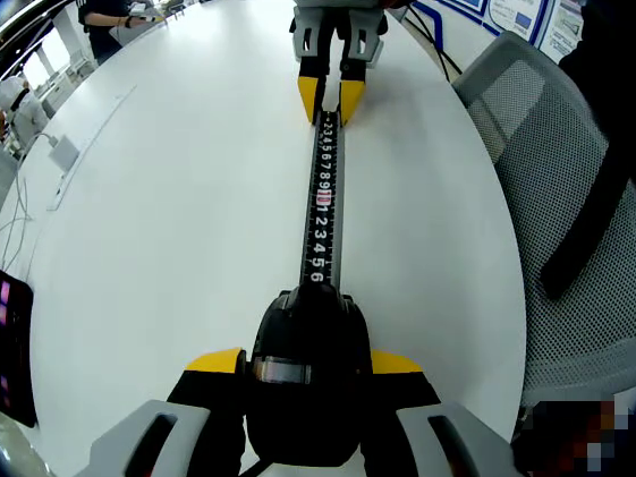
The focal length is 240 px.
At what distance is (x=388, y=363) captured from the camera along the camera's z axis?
0.299ft

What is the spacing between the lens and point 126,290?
0.171 metres

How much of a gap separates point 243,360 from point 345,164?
17.9 centimetres

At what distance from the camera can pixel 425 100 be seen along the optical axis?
26.5 cm

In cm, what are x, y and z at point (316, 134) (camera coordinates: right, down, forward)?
(-0.1, -10.2, 21.8)

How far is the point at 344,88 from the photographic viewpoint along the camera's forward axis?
194 millimetres

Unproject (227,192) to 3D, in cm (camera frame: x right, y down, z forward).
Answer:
(-8.4, -4.3, 20.9)

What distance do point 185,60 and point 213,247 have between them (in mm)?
445

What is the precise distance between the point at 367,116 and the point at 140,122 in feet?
1.072

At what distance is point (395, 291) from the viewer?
0.578ft

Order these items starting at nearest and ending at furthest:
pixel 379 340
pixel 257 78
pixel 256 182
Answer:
pixel 379 340, pixel 256 182, pixel 257 78

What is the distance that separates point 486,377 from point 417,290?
4.41 inches

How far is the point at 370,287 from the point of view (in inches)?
6.99

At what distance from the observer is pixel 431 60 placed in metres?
0.320

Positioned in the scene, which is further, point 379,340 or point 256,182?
point 256,182

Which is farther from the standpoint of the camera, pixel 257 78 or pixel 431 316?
pixel 257 78

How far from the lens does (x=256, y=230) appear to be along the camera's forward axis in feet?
0.637

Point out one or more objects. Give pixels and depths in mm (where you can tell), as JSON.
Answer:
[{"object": "mesh chair", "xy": [574, 250]}, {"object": "black tape measure case", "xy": [302, 363]}, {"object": "blade", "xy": [321, 198], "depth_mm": 193}]
